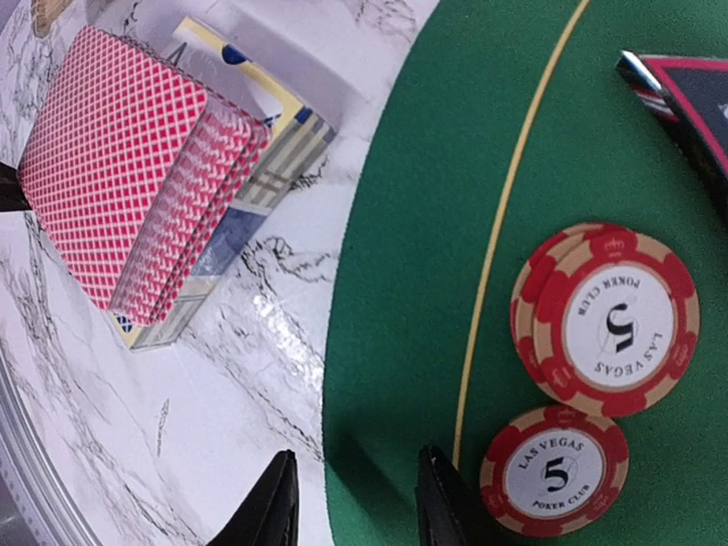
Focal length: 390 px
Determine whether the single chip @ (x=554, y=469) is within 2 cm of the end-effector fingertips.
Nope
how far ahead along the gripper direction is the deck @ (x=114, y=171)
Approximately 2.8 cm.
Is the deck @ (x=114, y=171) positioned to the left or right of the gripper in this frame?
Hmm, left.
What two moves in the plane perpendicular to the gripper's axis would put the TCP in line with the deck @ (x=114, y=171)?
It's 6.4 cm to the left and 7.3 cm up in the gripper's frame.
